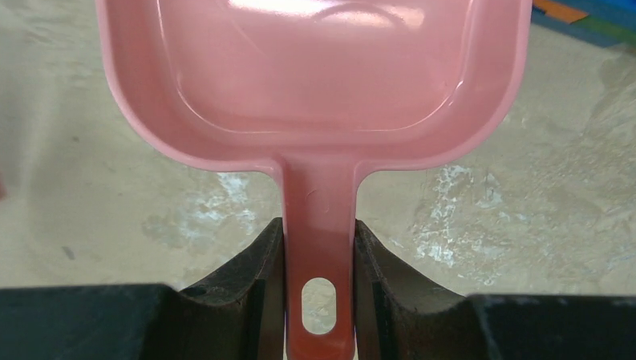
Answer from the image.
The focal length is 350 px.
Along the camera's viewing axis, the pink dustpan seen at x=322, y=77 is 14 centimeters out.
From the lens, the surface at x=349, y=195 is about 12 centimeters away.
The camera is separated from the surface at x=257, y=334 by 8 centimeters.
The camera's distance to the surface at x=369, y=132 comes out to 14 centimeters.
The camera sees the surface at x=0, y=82 at a depth of 28 centimeters.
